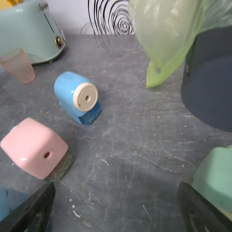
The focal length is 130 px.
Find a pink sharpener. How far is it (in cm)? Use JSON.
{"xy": [33, 146], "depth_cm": 15.8}
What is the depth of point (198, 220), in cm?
7.9
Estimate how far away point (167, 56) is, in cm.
16.2
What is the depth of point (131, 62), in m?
0.378
